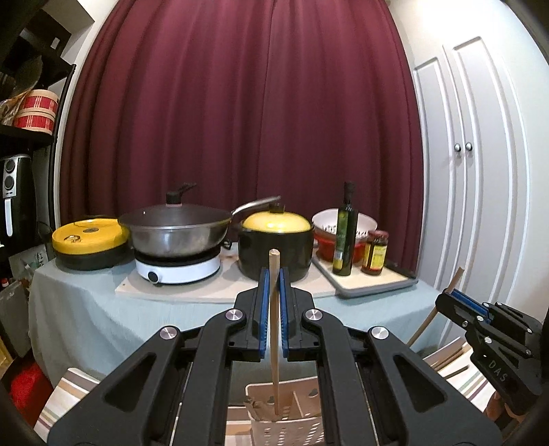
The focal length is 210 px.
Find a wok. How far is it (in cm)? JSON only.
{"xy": [172, 230], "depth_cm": 41.5}
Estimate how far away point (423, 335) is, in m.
0.462
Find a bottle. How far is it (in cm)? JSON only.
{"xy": [347, 215], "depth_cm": 55.2}
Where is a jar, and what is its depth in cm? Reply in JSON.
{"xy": [378, 239], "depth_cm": 56.1}
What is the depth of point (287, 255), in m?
0.543
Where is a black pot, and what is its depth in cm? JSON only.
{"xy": [294, 246], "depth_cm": 54.5}
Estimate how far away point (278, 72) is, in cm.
77.0
